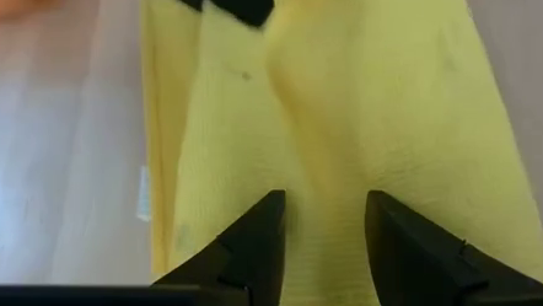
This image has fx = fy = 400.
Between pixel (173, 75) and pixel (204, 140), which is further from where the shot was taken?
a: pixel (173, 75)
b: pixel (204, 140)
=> a
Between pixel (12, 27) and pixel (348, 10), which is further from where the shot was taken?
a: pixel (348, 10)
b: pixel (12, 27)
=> b
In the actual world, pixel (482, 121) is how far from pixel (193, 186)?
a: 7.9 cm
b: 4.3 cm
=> a
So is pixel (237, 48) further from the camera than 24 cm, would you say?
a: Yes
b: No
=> b
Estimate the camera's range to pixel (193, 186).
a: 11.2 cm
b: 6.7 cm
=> a
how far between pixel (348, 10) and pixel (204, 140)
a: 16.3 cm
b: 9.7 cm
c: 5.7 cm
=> c
